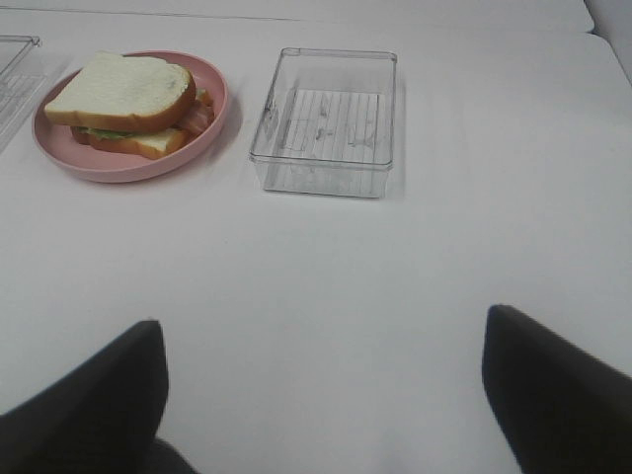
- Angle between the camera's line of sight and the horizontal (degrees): 52
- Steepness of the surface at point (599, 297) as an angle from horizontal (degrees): 0
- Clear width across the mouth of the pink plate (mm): 196
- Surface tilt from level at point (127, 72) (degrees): 1
